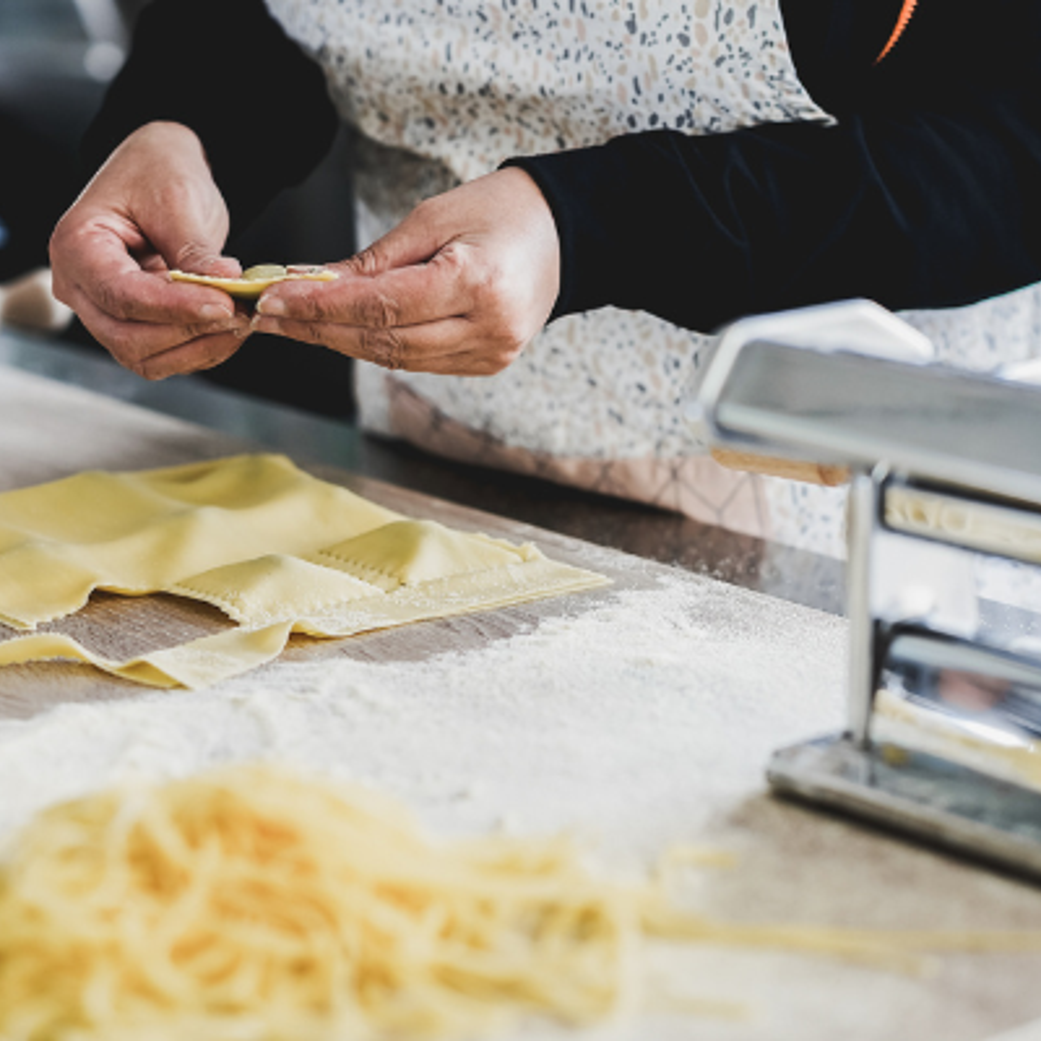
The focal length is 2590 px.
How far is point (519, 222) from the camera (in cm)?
105.2
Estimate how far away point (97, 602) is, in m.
1.071
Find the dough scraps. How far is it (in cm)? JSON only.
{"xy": [201, 558], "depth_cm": 110.4}
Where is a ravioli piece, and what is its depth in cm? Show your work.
Location: (258, 277)
Edges: (167, 277), (334, 271)
Span in the image = √((334 - 167)² + (277 - 271)²) = 167 px
Real span ≈ 7.0 cm
Distance = focal length × real span / span in the image = 2590 × 7.0 / 167 = 108.6 cm
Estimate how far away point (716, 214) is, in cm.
107.4
